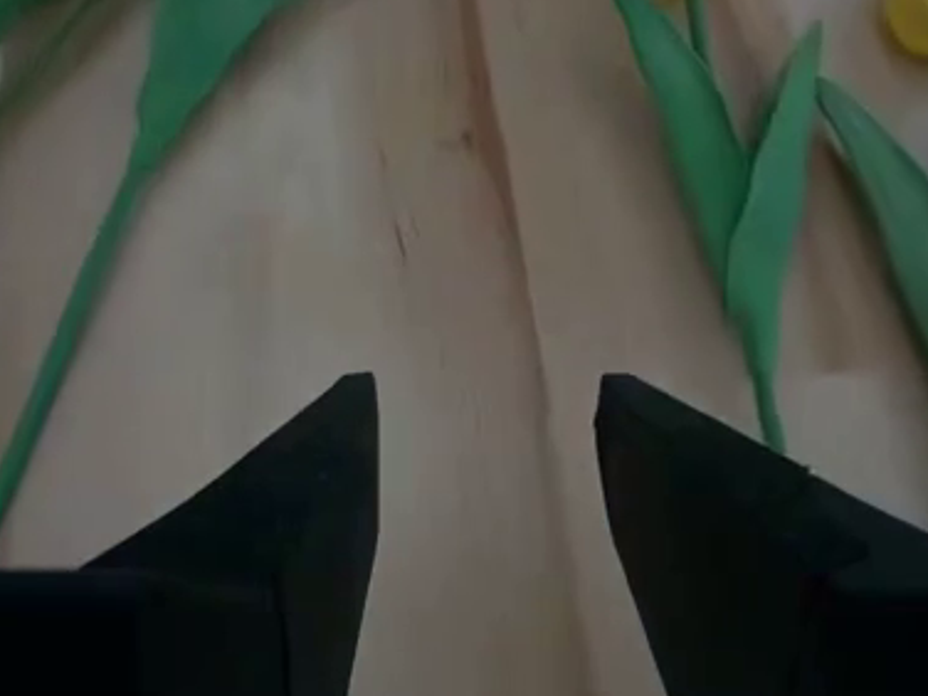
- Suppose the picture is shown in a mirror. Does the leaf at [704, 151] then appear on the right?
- no
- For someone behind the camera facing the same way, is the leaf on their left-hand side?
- no
